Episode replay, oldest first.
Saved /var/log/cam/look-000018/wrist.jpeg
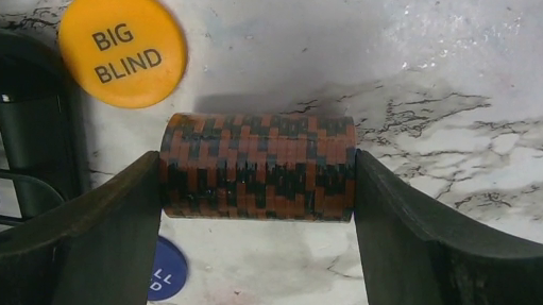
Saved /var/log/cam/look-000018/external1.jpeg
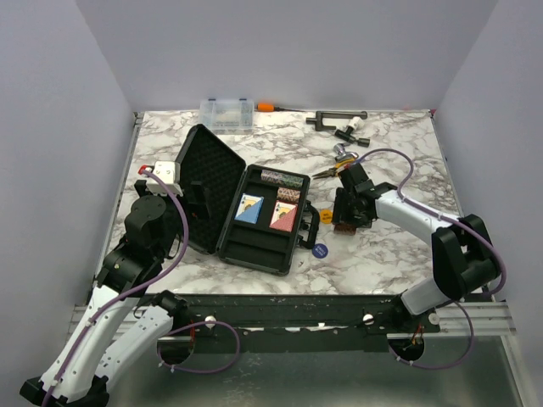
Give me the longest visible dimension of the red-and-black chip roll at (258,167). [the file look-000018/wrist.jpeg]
6.3 cm
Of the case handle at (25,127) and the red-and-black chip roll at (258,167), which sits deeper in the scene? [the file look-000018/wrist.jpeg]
The case handle
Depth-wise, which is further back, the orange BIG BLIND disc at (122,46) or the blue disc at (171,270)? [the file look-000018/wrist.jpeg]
The blue disc
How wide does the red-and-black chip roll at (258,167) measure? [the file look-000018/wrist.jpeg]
3.5 cm
